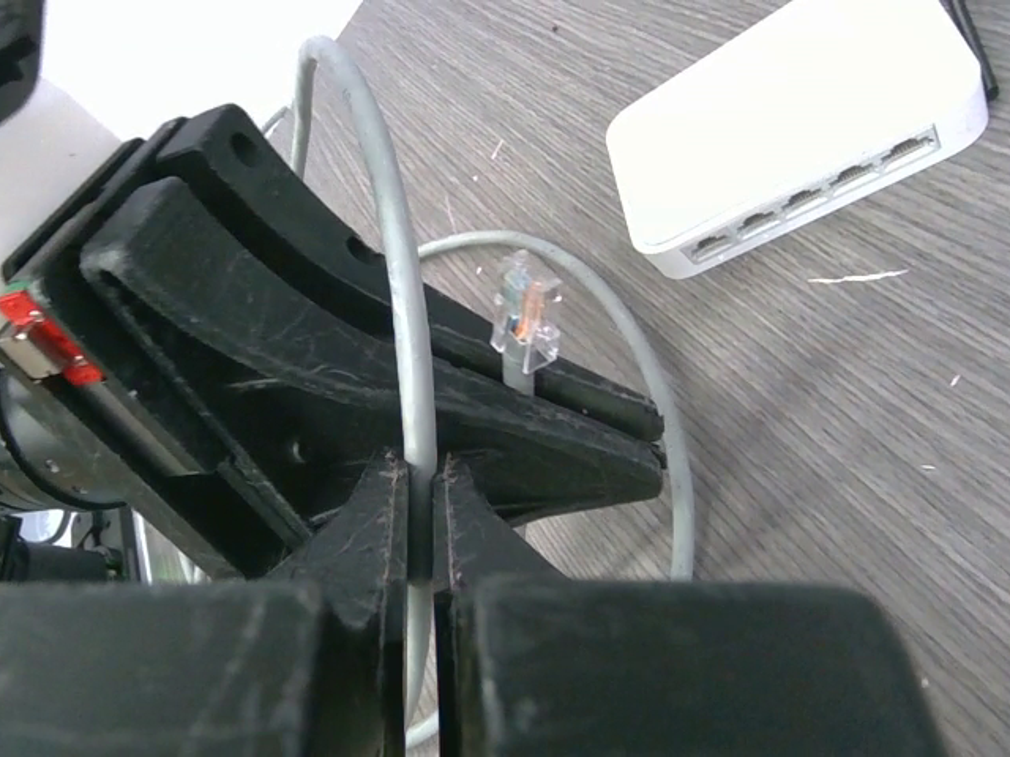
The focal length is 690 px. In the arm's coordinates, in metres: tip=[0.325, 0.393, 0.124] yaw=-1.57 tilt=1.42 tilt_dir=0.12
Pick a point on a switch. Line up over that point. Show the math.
Switch: at (786, 134)
Going straight down, the gripper lands at: (640, 563)
Offset right in the picture ≈ 0.082 m
Offset up in the picture ≈ 0.113 m
Picture right, in the arm's axes = (cos(yaw), sin(yaw)) = (cos(-1.57), sin(-1.57)) = (0.001, -1.000)
Picture up, in the arm's axes = (-sin(yaw), cos(yaw)) = (1.000, 0.001)
Move = offset right × picture right + offset up × picture up = 0.082 × (0.001, -1.000) + 0.113 × (1.000, 0.001) = (0.113, -0.082) m
New position = tip + move = (0.325, 0.393) + (0.113, -0.082) = (0.438, 0.311) m
Length of the move = √(0.113² + (-0.082)²) = 0.140 m
Lined up already (within 0.02 m)? 0.140 ≥ 0.02, so no
